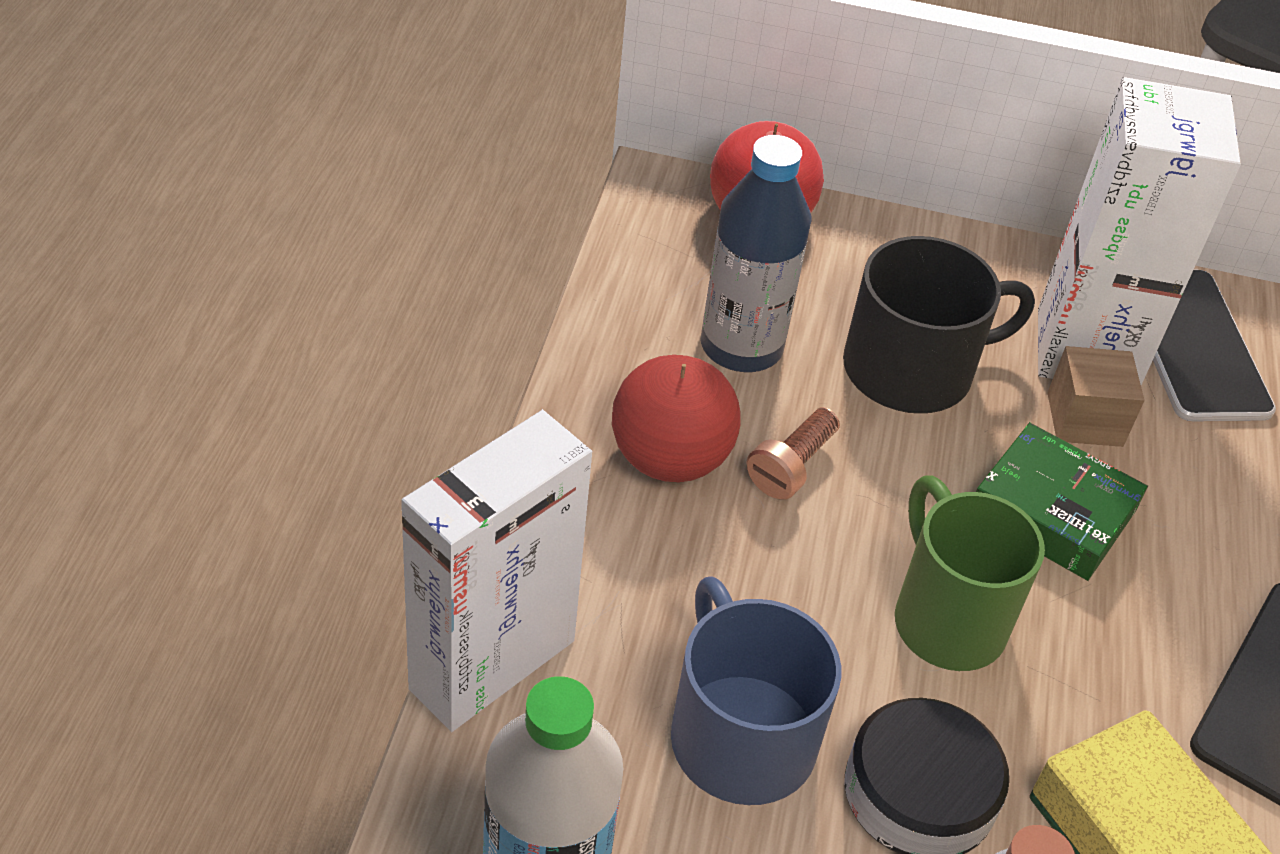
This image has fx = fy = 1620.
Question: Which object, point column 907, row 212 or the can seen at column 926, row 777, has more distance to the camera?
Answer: point column 907, row 212

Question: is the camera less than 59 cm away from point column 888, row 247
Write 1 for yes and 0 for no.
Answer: 0

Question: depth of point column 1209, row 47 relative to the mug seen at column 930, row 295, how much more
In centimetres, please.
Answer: 76.9

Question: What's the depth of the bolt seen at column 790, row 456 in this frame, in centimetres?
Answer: 101.0

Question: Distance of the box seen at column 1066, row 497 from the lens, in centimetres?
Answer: 102.0

